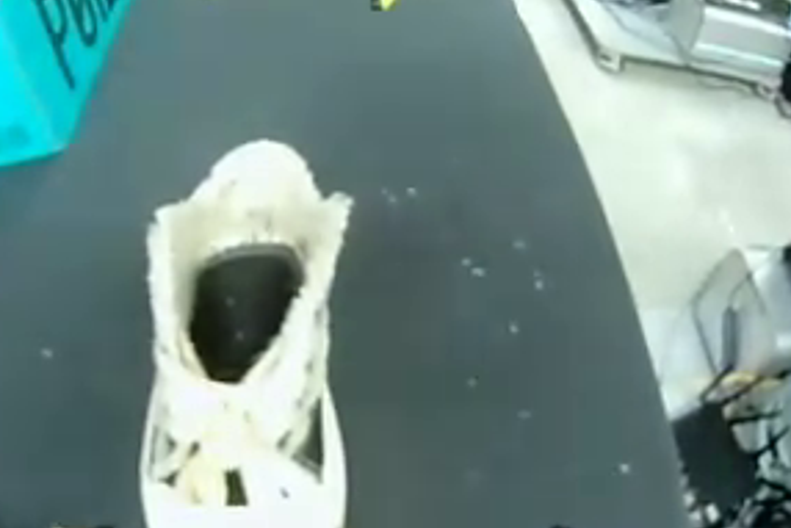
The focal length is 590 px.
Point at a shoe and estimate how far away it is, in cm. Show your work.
Location: (242, 446)
Edges: (157, 379), (326, 382)
Size in pixels = sqrt((326 - 157)^2 + (382 - 379)^2) = 169 px
Actual size ≈ 7.2 cm
Depth = focal length * actual size / size in pixels = 590 * 7.2 / 169 = 25.1 cm
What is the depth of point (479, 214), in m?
0.37
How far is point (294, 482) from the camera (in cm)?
23.7
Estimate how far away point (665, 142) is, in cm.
145.5
